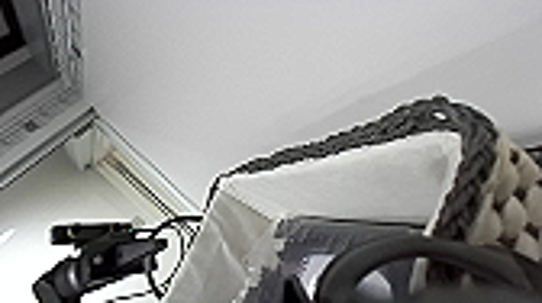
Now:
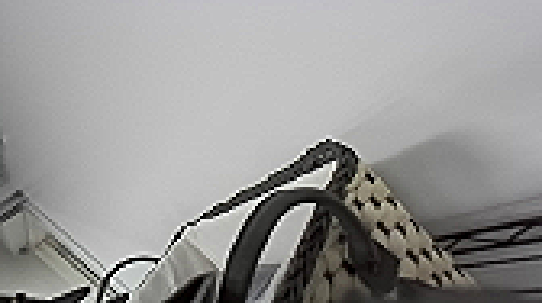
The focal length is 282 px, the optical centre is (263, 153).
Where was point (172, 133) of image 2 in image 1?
[290, 32]
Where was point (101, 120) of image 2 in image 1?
[201, 23]
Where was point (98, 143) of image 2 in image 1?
[191, 50]
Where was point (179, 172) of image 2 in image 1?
[285, 77]
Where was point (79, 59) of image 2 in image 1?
out of view
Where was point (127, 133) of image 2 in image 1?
[230, 36]
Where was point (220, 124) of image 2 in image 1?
[358, 16]
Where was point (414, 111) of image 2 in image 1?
out of view
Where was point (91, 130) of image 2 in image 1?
[187, 35]
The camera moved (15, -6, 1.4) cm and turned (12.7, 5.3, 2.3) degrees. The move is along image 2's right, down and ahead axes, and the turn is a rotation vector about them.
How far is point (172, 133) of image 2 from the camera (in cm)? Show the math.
Match in image 1: (290, 32)
Lens distortion: small
With the camera's turn undone = (290, 32) rotated by (-12.7, -5.3, -2.3) degrees = (259, 101)
Shift in x = 259 - 172 = 87 px
Pixels from centre = 259 - 263 = -4 px
Depth = (focal length * move right - pixels from centre * move ahead) / shift = (282 * 15 - (-4) * 1.4) / 87 = (4230 - (-5.6)) / 87 = 4235.6 / 87 = 48.7 cm
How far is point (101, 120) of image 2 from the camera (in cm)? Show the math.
Match in image 1: (201, 23)
Lens distortion: small
With the camera's turn undone = (201, 23) rotated by (-12.7, -5.3, -2.3) degrees = (175, 94)
Shift in x = 175 - 101 = 74 px
Pixels from centre = 175 - 263 = -88 px
Depth = (focal length * move right - pixels from centre * move ahead) / shift = (282 * 15 - (-88) * 1.4) / 74 = (4230 - (-123.2)) / 74 = 4353.2 / 74 = 58.8 cm
